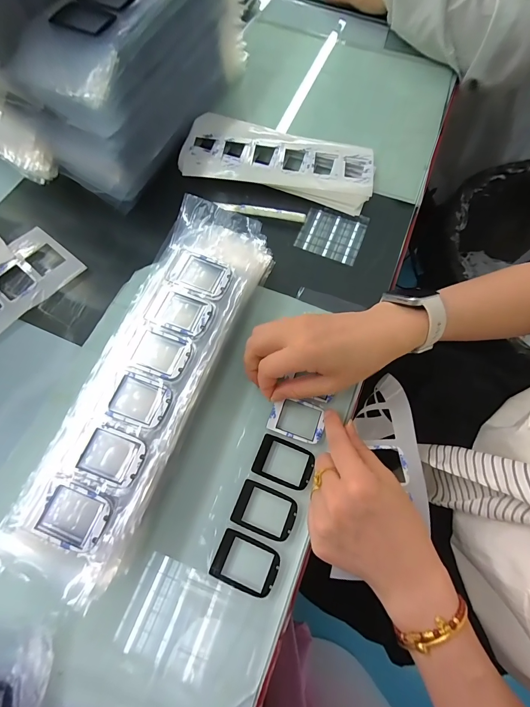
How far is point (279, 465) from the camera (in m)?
0.289
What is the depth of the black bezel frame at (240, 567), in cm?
26.2
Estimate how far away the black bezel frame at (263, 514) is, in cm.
27.6
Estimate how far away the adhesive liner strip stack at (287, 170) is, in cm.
41.2
